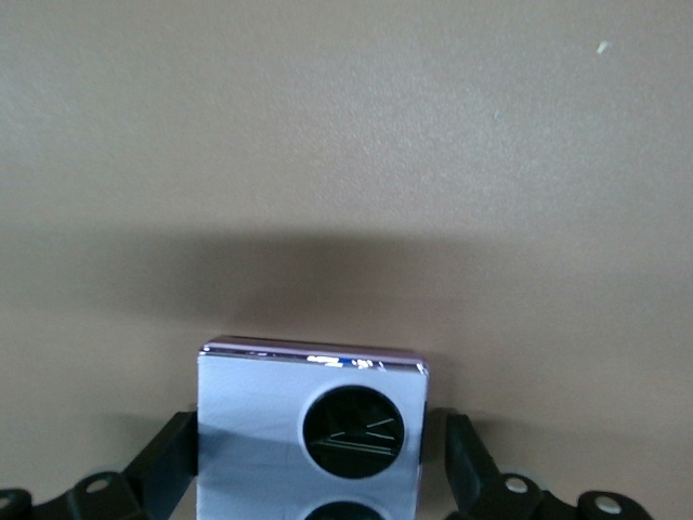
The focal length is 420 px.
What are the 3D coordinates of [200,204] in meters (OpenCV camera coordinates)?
(-0.049, -0.020, 0.138)

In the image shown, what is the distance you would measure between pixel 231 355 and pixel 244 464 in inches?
1.43

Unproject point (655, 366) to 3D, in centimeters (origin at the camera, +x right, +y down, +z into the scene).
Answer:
(10.2, 3.4, 13.9)

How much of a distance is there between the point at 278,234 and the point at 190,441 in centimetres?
7.6

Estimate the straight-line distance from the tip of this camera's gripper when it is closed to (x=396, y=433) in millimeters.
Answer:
43

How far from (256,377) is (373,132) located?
8.5 centimetres

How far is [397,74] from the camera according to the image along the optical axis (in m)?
0.130

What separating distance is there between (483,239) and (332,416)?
7.4 centimetres

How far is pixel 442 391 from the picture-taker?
0.470 ft

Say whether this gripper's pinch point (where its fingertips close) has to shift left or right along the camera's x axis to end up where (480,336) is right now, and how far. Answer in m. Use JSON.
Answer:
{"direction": "right", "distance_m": 0.054}

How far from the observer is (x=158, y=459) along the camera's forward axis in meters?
0.120

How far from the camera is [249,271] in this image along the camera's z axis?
140 mm

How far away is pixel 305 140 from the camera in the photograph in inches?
5.27

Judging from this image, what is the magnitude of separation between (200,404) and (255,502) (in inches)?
1.46

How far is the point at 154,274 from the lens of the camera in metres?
0.142

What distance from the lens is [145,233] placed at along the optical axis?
0.459 ft

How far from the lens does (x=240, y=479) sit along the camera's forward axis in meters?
0.135

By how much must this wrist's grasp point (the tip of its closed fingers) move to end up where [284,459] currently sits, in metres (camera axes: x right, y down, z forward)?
(-0.011, 0.000, -0.031)

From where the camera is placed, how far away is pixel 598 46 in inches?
4.97

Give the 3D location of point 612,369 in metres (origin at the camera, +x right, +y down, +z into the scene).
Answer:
(0.088, 0.035, 0.140)

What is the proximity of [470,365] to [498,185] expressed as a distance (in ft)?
0.197
